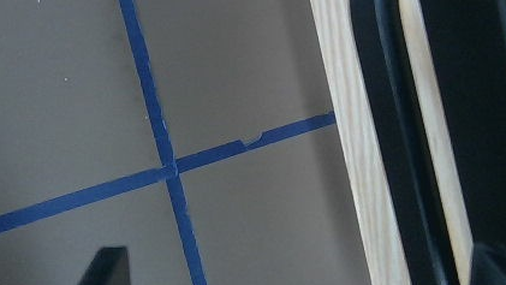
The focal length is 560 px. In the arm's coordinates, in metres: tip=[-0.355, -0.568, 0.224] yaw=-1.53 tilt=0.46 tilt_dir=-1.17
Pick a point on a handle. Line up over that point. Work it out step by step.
Handle: pixel (405, 138)
Where the gripper would land: (136, 171)
Error right in the picture: about 0.017 m
Error up in the picture: about 0.035 m
Picture right, in the arm's axes = (cos(yaw), sin(yaw)) = (cos(-1.53), sin(-1.53)) = (0.041, -0.999)
Picture up, in the arm's axes = (-sin(yaw), cos(yaw)) = (0.999, 0.041)
Move = error right * picture right + error up * picture up = 0.017 * (0.041, -0.999) + 0.035 * (0.999, 0.041) = (0.036, -0.016) m
New position = tip + move = (-0.355, -0.568) + (0.036, -0.016) = (-0.319, -0.584) m
Distance to move = sqrt(0.036^2 + (-0.016)^2) = 0.039 m
Lined up before the move (within 0.02 m)? 0.039 >= 0.02, so no
